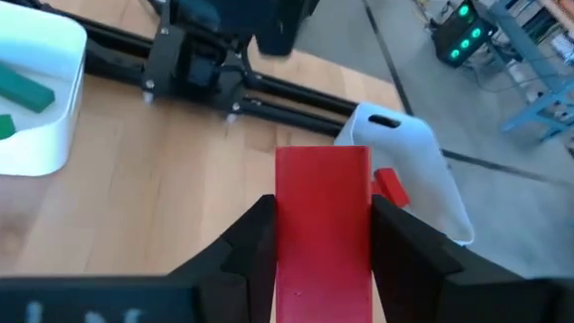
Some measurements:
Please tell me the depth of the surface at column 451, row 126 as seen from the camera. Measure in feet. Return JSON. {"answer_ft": 7.7}
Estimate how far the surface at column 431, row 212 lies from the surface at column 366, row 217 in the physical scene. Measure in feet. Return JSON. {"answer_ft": 1.3}
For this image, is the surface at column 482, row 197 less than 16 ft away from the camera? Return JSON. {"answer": true}
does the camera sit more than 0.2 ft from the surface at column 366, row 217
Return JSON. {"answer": true}
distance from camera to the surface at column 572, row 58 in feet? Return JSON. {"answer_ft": 8.4}
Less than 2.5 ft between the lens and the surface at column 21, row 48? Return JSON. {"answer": true}
